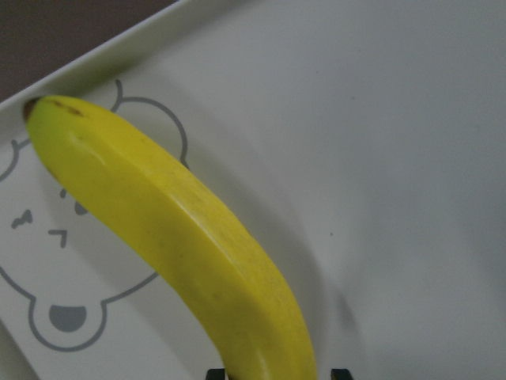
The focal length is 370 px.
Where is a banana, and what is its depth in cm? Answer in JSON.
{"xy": [125, 180], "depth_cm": 11.7}
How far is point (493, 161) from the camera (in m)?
0.183
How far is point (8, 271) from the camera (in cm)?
16.8
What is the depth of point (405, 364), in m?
0.181
